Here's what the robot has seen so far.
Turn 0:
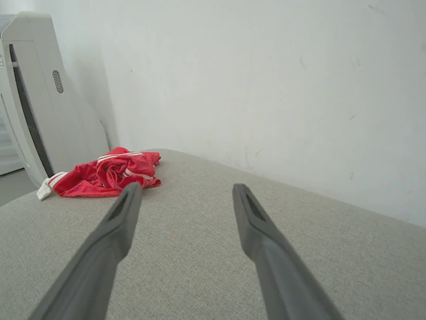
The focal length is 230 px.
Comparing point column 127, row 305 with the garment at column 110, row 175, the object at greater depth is the garment at column 110, row 175.
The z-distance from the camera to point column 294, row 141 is 60.0 cm.
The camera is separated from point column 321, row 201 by 40.9 cm.
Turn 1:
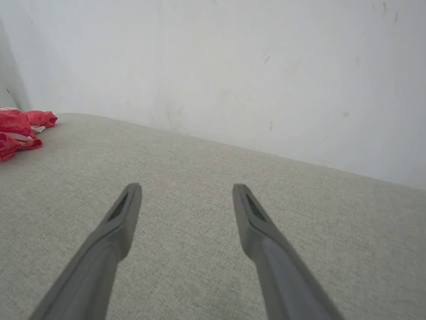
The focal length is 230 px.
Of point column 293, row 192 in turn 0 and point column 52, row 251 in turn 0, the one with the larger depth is point column 293, row 192 in turn 0.
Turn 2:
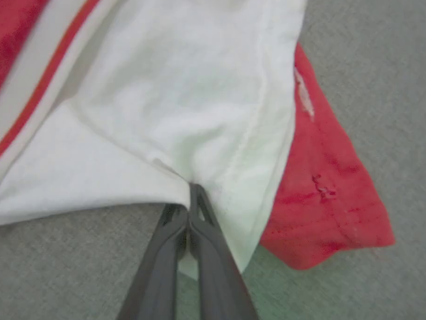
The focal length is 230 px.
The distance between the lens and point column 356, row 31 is 13.0 cm.
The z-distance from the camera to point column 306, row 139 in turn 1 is 48.3 cm.
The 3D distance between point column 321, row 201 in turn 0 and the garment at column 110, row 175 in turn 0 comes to 38.2 cm.
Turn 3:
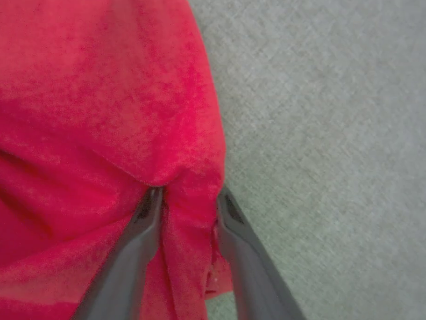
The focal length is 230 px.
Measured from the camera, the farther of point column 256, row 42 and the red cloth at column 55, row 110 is point column 256, row 42.
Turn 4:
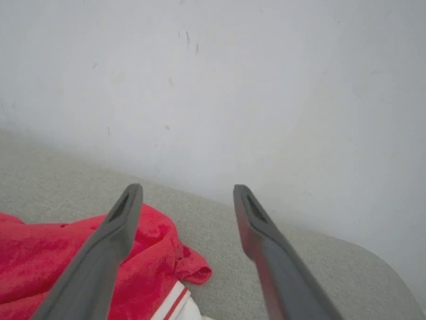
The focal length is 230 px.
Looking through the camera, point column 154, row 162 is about 49.4 cm away.
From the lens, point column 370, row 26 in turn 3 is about 12.8 cm away.
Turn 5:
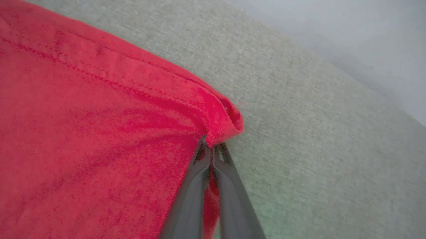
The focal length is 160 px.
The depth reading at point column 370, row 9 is 18.4 cm.
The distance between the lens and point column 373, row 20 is 19.3 cm.
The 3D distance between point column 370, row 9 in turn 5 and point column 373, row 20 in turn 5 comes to 1.5 cm.
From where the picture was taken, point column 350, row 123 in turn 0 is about 51.4 cm away.
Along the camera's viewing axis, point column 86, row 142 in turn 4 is 49.6 cm out.
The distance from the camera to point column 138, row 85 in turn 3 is 9.4 cm.
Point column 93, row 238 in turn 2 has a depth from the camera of 8.6 cm.
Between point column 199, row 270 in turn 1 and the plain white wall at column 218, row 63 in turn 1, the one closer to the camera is point column 199, row 270 in turn 1.
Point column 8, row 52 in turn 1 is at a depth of 84.1 cm.
